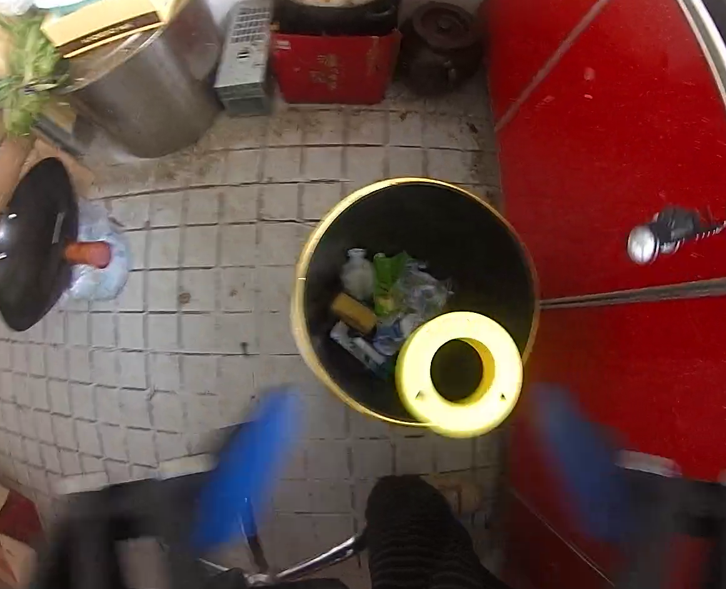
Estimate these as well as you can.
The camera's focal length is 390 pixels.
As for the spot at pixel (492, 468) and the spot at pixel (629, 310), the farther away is the spot at pixel (492, 468).
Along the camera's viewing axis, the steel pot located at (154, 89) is 0.62 m out.
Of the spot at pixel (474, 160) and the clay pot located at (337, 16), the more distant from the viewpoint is the spot at pixel (474, 160).
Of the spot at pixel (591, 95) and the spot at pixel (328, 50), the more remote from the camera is the spot at pixel (328, 50).
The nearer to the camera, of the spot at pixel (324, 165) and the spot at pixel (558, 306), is the spot at pixel (558, 306).
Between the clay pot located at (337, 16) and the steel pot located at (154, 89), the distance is 0.39 m.
